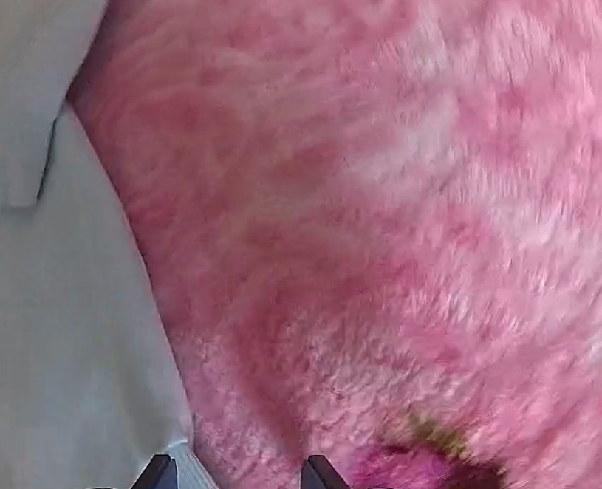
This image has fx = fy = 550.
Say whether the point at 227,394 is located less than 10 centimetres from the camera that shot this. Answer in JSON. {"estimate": false}
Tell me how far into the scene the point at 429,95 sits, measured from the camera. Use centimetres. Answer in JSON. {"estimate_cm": 18.0}
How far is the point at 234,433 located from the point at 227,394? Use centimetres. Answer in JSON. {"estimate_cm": 1.4}
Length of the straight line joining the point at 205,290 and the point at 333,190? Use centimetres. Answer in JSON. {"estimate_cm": 6.1}
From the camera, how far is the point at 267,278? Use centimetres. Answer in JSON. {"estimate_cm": 19.4}
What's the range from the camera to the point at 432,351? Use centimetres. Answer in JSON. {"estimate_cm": 16.1}
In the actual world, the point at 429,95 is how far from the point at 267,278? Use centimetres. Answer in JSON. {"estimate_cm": 8.5}
